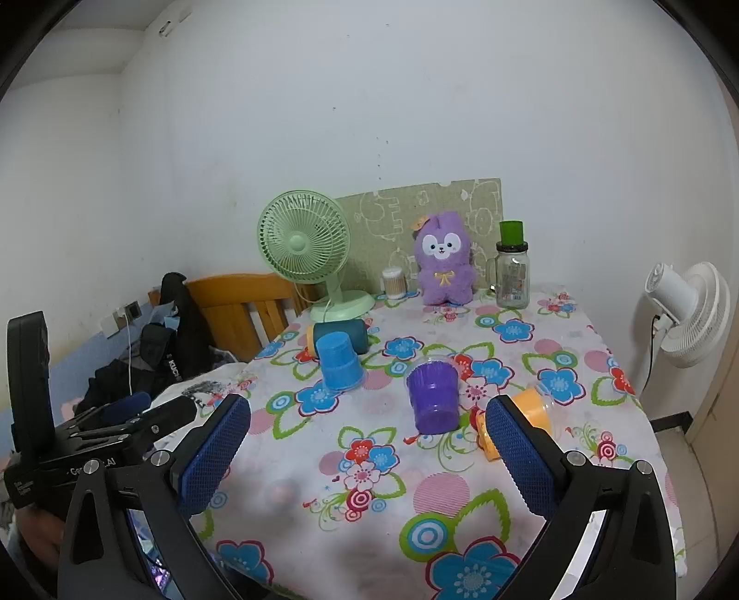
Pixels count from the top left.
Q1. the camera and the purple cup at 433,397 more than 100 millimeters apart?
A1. Yes

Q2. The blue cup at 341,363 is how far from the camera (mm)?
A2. 425

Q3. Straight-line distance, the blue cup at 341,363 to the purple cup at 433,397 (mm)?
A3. 162

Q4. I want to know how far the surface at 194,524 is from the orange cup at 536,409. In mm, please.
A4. 415

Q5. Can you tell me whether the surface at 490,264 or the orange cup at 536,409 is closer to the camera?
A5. orange cup at 536,409

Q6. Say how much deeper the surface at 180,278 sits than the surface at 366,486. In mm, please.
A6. 702

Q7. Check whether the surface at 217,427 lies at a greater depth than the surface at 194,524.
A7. No

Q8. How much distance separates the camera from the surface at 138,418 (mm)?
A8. 120

